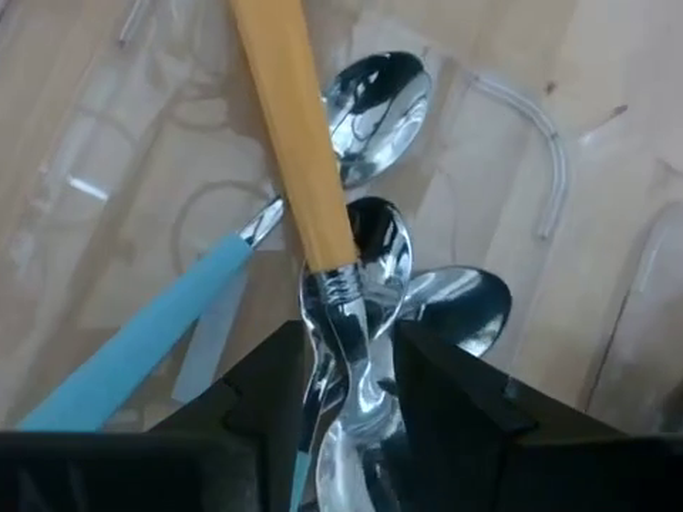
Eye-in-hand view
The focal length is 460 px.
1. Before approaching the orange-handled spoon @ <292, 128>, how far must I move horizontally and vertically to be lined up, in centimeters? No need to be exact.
1 centimeter to the left, then 5 centimeters up
